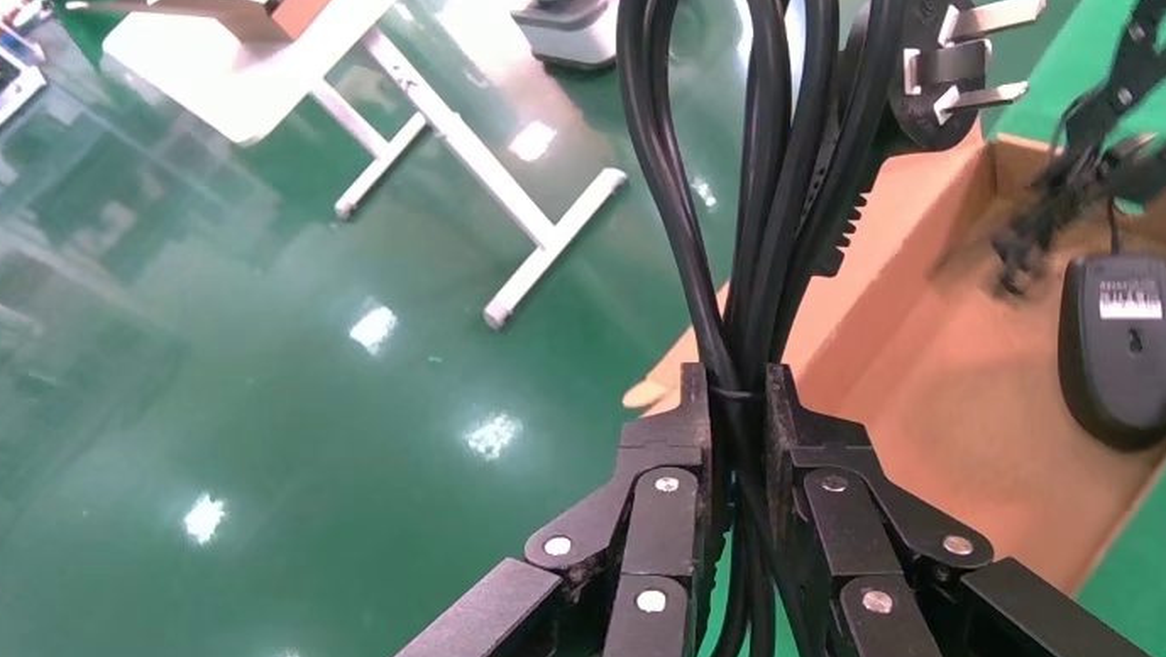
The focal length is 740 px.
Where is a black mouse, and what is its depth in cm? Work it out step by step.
Position in the image: (1122, 325)
Opposite edges: (1124, 254), (1124, 449)
Apparent size = 449 - 254 = 195 px
True size ~ 10.4 cm
Depth = focal length * true size / apparent size = 740 * 10.4 / 195 = 39.5 cm
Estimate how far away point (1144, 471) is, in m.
0.386
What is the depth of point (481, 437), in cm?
168.2
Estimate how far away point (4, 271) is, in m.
3.135
